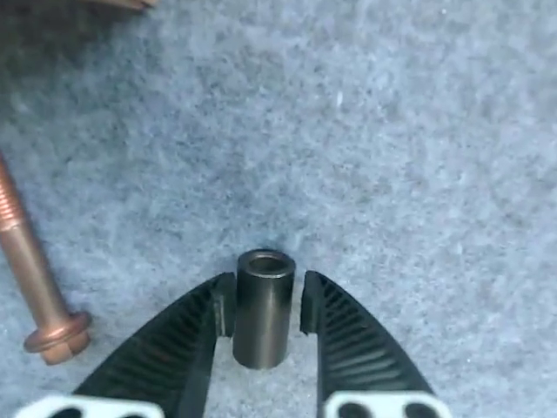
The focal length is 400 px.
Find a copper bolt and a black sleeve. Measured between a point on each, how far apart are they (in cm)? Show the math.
Copper bolt: pixel (31, 262), depth ≈ 11.9 cm
Black sleeve: pixel (265, 318), depth ≈ 10.9 cm
Offset across the image ≈ 7.2 cm
Depth offset = 11.9 - 10.9 = 1.0 cm
Straight-line distance = sqrt(offset across the image^2 + depth offset^2) = sqrt(7.2^2 + 1.0^2) = 7.3 cm
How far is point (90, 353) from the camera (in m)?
0.14
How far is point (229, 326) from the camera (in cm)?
11.2
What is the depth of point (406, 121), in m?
0.11
